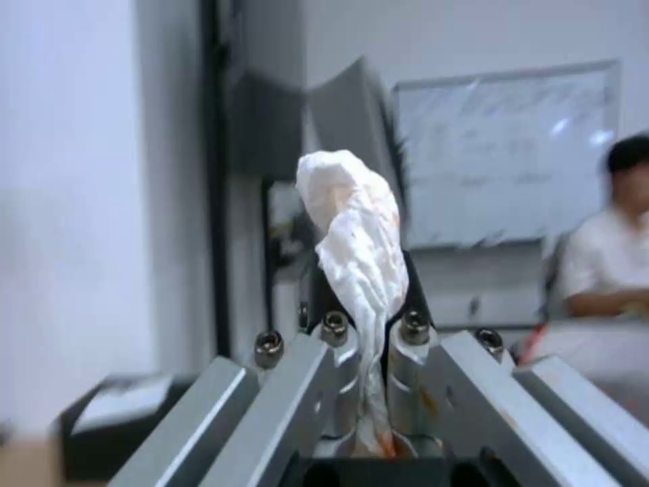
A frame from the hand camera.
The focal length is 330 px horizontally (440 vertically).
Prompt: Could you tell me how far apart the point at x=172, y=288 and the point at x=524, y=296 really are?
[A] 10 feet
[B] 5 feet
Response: A

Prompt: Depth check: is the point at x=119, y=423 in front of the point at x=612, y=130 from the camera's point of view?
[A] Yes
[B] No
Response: A

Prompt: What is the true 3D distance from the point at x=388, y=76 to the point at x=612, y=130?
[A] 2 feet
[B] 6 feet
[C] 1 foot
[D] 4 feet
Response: B

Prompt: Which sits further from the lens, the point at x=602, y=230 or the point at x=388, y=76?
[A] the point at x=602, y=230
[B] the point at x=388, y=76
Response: B

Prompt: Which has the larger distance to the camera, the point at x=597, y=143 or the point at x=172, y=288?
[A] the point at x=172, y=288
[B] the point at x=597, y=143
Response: B

